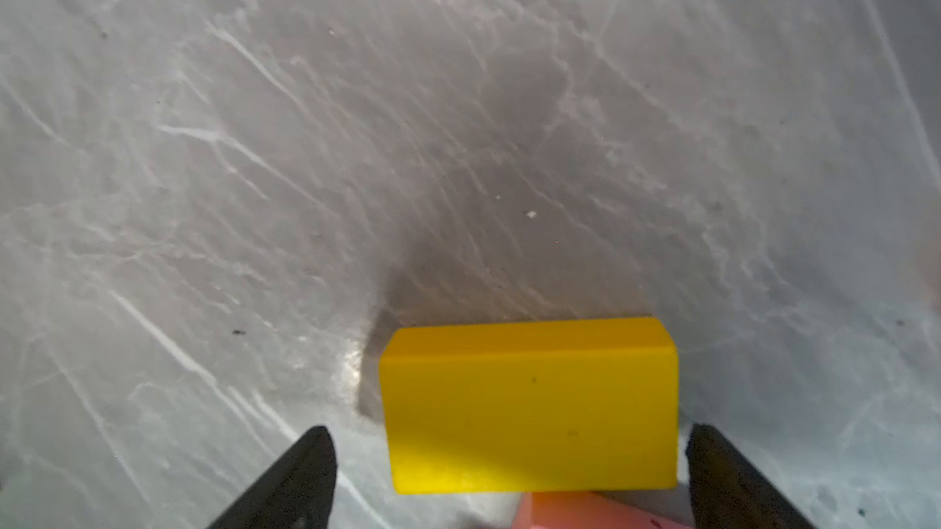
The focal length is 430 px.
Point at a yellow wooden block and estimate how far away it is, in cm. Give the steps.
Location: (518, 407)
Opposite edges: (384, 410), (677, 402)
Span in the image = √((677 - 384)² + (410 - 402)²) = 293 px
Real span ≈ 6.0 cm
Distance from the camera = focal length × real span / span in the image = 430 × 6.0 / 293 = 8.8 cm
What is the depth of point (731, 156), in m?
0.092
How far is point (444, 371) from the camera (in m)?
0.089
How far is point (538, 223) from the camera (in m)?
0.097
